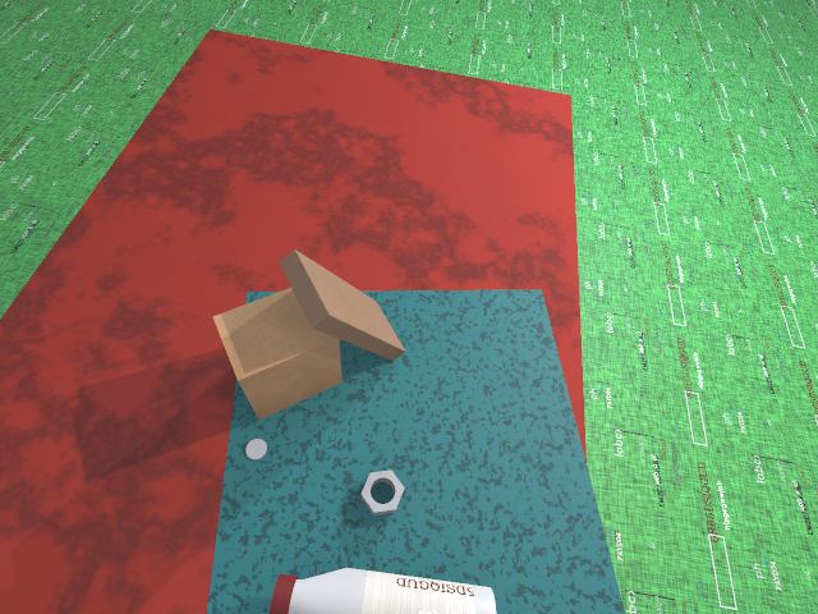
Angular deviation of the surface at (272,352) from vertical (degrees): 90 deg
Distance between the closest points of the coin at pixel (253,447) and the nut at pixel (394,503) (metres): 0.093 m
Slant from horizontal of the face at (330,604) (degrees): 21 deg
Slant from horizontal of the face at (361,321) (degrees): 59 deg
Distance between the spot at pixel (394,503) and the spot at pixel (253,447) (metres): 0.135 m
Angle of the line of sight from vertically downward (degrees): 32 deg
